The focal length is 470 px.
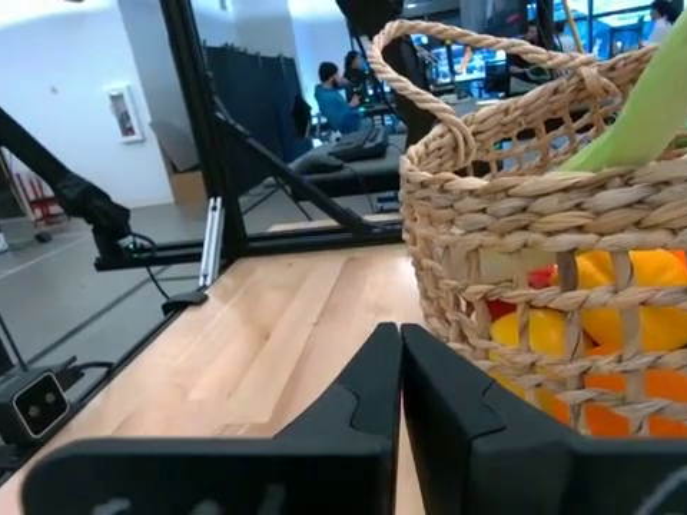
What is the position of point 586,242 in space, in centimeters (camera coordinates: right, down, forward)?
(8.7, -0.5, 16.2)

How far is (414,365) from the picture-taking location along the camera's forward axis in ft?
0.280

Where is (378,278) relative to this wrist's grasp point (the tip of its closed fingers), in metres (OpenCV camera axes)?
(0.032, 0.009, 0.514)

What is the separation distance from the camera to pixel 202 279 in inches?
27.79

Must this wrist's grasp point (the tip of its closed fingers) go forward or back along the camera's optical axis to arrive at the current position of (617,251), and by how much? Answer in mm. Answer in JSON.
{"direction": "forward", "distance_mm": 48}

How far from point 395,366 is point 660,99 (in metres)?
0.117

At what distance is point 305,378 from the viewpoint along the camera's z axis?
431 millimetres

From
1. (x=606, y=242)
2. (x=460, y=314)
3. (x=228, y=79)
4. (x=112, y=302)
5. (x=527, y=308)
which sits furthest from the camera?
(x=228, y=79)

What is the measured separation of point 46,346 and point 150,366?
2448mm

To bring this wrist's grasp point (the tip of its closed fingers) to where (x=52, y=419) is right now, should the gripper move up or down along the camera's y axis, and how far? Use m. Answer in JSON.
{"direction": "down", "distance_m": 0.123}

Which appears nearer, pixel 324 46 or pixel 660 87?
pixel 660 87

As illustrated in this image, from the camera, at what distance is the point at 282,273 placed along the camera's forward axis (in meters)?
0.694

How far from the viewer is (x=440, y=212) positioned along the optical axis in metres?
0.224

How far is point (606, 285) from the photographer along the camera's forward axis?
165 mm

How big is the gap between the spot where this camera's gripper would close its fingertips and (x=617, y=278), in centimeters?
9.8

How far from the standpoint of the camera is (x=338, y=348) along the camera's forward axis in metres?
0.470

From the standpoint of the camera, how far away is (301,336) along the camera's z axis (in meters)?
0.506

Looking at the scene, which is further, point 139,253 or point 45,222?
point 45,222

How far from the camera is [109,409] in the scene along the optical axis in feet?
1.441

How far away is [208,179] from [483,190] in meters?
0.631

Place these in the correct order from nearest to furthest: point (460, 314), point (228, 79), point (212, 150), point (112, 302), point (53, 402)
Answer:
point (460, 314) < point (53, 402) < point (212, 150) < point (112, 302) < point (228, 79)

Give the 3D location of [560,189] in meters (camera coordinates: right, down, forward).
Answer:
(0.079, -0.025, 0.166)

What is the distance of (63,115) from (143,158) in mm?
755

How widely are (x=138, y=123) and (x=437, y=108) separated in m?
4.651

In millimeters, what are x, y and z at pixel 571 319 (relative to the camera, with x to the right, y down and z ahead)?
(89, 24, 177)

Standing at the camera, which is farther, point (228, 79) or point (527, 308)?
point (228, 79)

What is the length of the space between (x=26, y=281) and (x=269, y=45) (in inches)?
113.15
